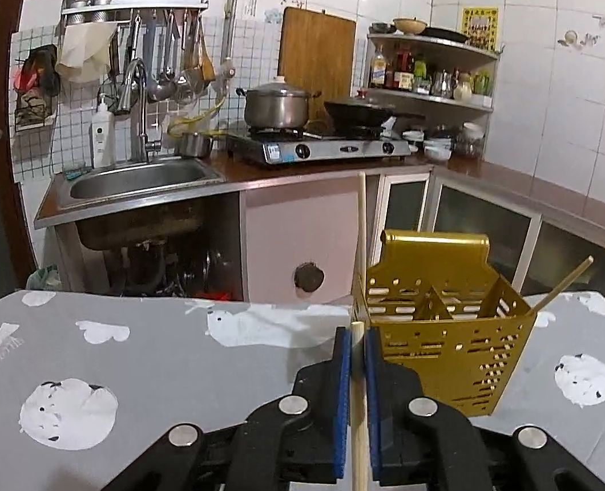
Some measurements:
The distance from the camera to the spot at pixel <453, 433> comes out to 6 centimetres.
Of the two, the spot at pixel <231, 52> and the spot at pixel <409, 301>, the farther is the spot at pixel <231, 52>.
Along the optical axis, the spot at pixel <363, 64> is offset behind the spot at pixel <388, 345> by 150 centimetres.
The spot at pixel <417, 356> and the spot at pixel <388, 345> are 3 centimetres apart.
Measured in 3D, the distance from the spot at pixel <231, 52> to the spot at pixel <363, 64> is 77 centimetres.
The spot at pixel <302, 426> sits 7 centimetres from the camera.
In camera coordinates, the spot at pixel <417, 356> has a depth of 26 centimetres.
